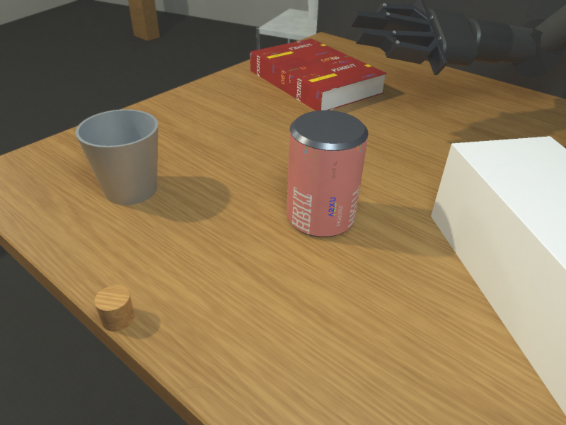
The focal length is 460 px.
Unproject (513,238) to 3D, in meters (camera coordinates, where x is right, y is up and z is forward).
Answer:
(0.185, -0.021, 0.371)

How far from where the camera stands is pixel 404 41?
0.575m

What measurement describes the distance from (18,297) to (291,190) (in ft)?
4.669

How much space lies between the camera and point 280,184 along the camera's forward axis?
0.549m

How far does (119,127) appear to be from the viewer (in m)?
0.521

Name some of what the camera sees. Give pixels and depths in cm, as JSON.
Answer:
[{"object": "can", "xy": [325, 171], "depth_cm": 42.2}, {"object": "cup", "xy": [125, 162], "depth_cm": 46.9}, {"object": "book", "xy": [317, 74], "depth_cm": 72.9}, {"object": "cylinder", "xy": [114, 307], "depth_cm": 36.6}]

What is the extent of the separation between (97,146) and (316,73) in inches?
15.61

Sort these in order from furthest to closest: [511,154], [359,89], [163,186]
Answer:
1. [359,89]
2. [163,186]
3. [511,154]

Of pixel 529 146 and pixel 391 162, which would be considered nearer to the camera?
pixel 529 146

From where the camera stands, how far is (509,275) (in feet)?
1.247

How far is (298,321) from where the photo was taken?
1.285 ft

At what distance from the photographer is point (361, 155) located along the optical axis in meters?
0.428

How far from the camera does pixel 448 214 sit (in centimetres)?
47.0

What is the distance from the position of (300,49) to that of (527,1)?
368 millimetres

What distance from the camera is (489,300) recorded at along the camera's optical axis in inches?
16.22

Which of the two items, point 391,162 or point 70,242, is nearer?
point 70,242

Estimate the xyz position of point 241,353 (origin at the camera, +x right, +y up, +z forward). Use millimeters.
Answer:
(-33, -111, 366)

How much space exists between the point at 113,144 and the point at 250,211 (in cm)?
17.5
